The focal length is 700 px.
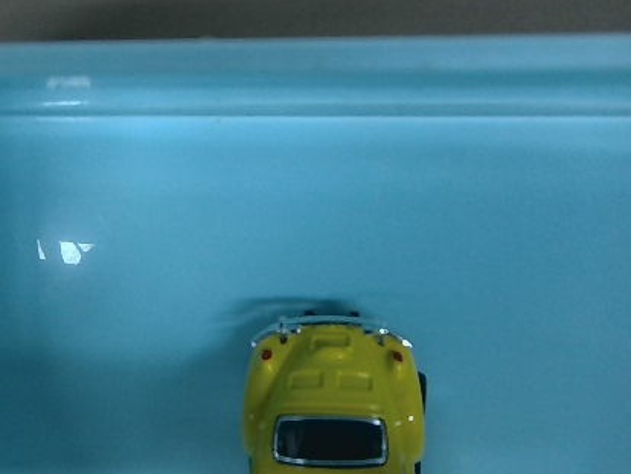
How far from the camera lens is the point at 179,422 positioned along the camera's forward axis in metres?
0.215

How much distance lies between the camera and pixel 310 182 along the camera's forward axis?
198mm

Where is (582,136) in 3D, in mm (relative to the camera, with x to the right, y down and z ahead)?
(71, -27, 191)

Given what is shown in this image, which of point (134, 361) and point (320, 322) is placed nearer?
point (320, 322)

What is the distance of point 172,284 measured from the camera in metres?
0.207

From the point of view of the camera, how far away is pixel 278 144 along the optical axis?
19.7 centimetres

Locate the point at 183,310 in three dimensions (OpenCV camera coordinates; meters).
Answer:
(-0.039, 0.022, 0.208)

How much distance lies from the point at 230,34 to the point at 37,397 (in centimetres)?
12.6

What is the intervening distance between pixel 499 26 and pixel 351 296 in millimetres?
86

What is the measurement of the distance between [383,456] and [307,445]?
17 millimetres

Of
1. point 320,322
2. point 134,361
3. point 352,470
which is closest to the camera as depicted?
point 352,470

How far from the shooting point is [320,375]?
16.7 cm

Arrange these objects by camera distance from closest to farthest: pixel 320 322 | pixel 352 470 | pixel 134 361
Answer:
pixel 352 470
pixel 320 322
pixel 134 361

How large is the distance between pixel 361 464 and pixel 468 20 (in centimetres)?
12.0

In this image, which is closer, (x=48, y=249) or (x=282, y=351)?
(x=282, y=351)

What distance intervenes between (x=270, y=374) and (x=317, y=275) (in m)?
0.041

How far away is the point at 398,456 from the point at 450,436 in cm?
5.3

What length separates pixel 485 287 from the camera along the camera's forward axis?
0.200 metres

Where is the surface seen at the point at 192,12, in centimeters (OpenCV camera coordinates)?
(-3.5, -6.4, 19.6)

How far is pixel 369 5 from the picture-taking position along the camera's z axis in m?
0.193

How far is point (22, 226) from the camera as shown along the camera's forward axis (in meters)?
0.207

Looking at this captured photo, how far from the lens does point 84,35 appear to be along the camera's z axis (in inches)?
7.85
